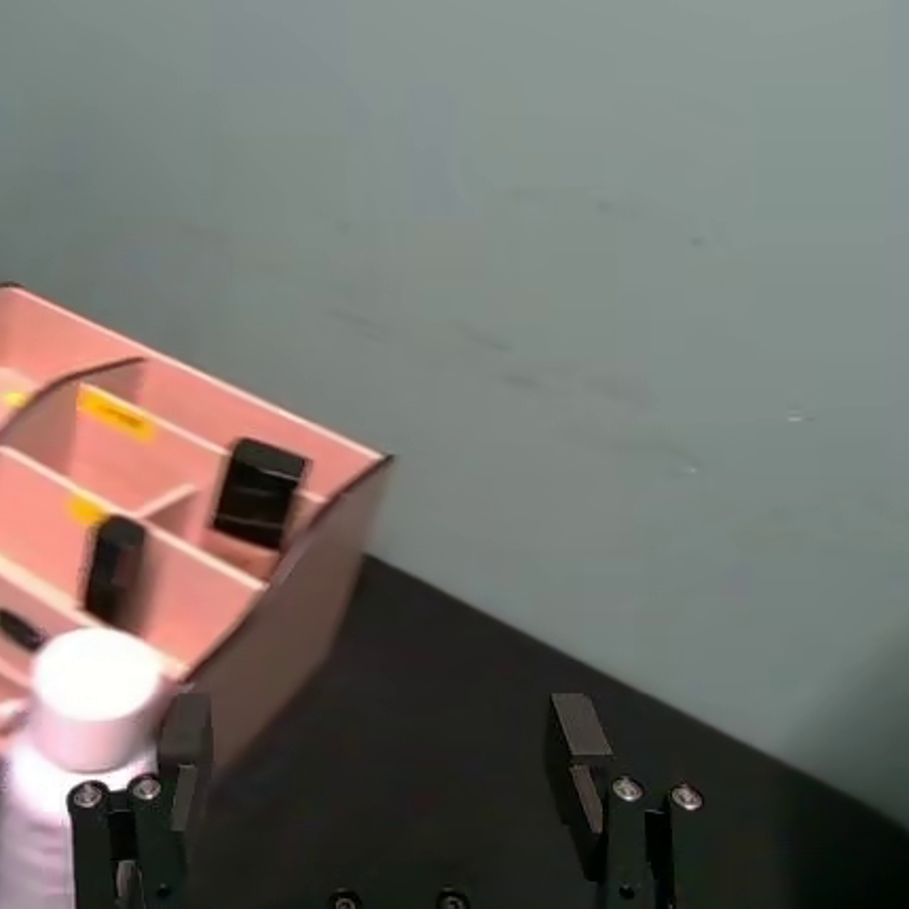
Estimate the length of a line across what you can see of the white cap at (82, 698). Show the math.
Actual size ≈ 3.4 cm
Edges: (32, 694), (156, 706)
Apparent size = √((156 − 32)² + (706 − 694)²) = 125 px
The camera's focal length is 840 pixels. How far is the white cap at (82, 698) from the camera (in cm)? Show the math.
Depth = focal length × actual size / apparent size = 840 × 3.4 / 125 = 22.8 cm
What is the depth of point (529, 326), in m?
0.545
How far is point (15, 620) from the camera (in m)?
0.351
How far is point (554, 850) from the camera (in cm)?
41.6
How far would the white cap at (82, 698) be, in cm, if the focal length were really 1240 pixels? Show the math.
Depth = focal length × actual size / apparent size = 1240 × 3.4 / 125 = 33.7 cm
